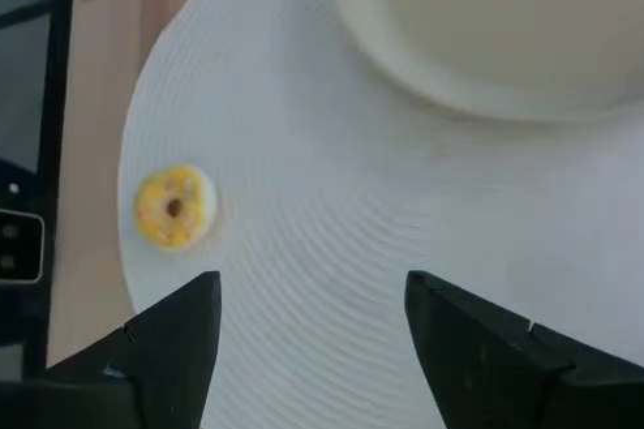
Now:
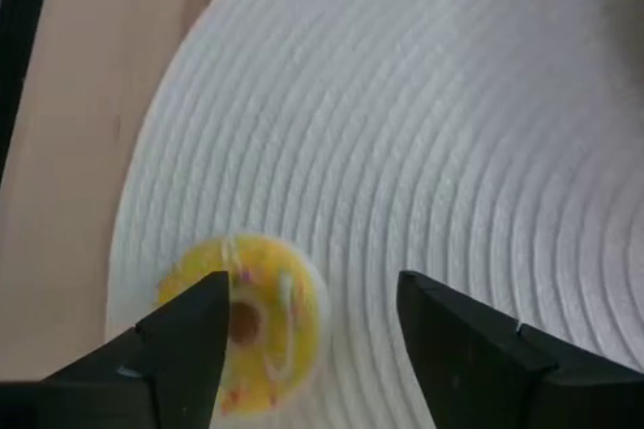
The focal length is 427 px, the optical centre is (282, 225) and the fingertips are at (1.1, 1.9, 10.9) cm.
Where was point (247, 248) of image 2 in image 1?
[179, 171]
